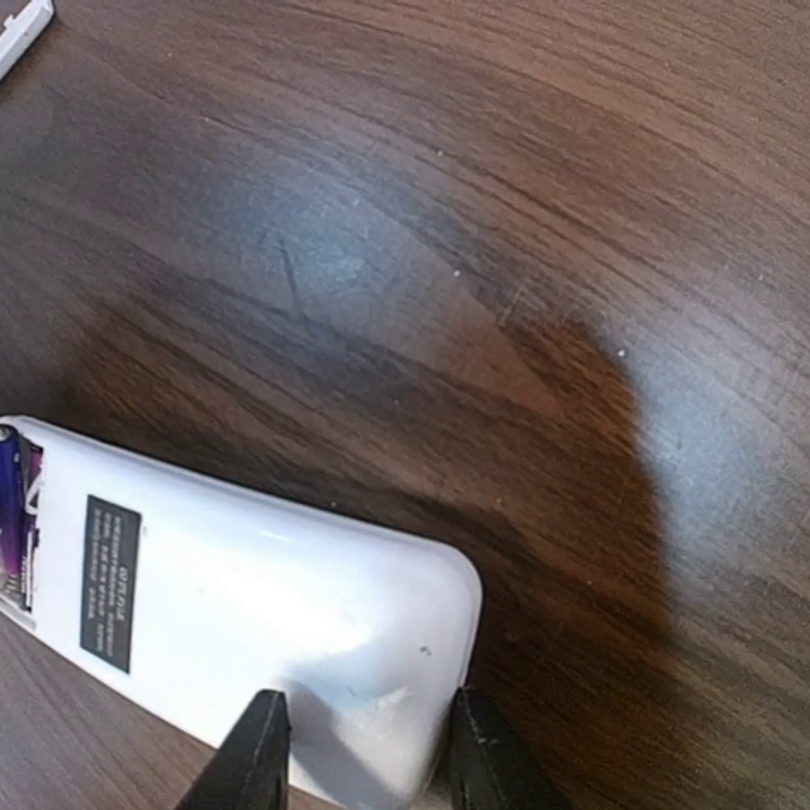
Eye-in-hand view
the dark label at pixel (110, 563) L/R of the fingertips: Left
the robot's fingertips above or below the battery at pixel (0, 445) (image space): Below
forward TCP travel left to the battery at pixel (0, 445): 45 mm
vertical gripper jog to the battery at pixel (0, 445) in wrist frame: Up 30 mm
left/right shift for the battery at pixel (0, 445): Left 89 mm
